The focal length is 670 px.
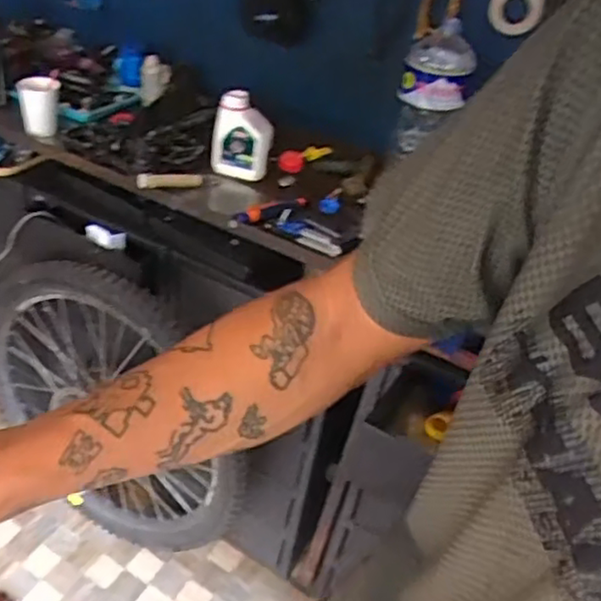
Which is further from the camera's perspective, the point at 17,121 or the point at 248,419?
the point at 17,121

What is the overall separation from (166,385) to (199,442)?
41 mm

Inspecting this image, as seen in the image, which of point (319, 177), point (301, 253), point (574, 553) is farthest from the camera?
point (319, 177)

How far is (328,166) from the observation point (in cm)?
129.5

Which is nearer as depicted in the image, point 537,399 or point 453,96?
point 537,399

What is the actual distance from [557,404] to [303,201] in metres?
0.953

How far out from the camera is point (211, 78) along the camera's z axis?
134.1 centimetres

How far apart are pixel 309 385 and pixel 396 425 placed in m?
0.738

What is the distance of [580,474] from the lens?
26.0cm

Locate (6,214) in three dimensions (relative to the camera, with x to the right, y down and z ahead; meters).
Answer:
(-0.649, -0.188, 1.412)

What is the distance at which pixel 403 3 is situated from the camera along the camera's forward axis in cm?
126.2

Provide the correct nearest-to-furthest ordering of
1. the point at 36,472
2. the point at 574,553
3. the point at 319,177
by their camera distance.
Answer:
the point at 574,553
the point at 36,472
the point at 319,177

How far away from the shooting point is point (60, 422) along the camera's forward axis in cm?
36.6

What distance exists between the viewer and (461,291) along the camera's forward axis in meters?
0.352

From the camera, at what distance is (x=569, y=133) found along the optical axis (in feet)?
0.930

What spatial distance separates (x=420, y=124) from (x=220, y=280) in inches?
17.31

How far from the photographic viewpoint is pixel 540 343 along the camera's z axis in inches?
11.70

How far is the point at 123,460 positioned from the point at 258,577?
133.7 cm

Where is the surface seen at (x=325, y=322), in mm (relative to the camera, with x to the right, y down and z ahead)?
(14, 14, 422)

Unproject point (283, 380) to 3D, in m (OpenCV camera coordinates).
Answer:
(-0.012, 0.049, 0.411)

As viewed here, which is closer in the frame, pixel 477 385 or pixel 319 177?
pixel 477 385

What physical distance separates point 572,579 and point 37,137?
4.109 feet

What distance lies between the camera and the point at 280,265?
110.8 centimetres
